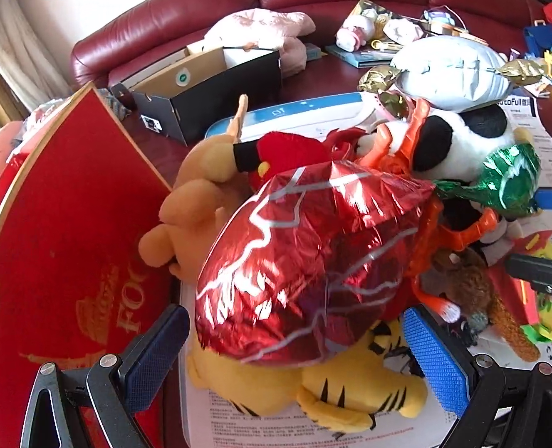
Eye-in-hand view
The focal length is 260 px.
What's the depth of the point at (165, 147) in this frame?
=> 0.519 m from the camera.
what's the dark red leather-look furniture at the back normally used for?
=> It's a sofa, used for sitting or lounging on.
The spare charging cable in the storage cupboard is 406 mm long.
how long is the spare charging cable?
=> The spare charging cable is 406 mm long.
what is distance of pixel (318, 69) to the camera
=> Close to 0.628 m.
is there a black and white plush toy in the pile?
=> Yes, there is.
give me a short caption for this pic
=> Gripper reaching toward a pile of soft toys and shiny wrappers
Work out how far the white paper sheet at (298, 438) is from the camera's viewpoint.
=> I'd estimate 0.177 m.
